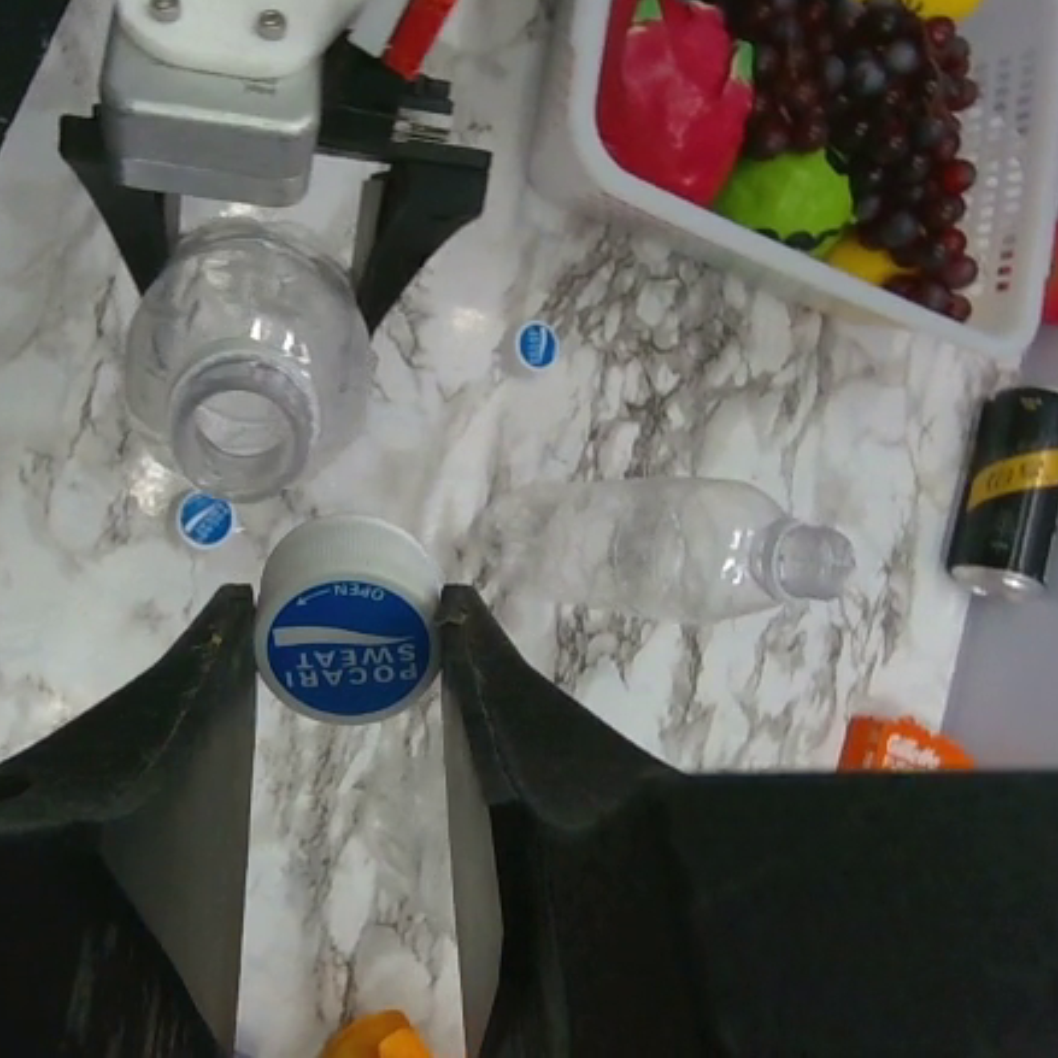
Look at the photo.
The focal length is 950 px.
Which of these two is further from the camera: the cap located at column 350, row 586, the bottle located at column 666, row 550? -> The bottle.
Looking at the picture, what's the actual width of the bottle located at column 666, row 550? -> Roughly 0.059 metres.
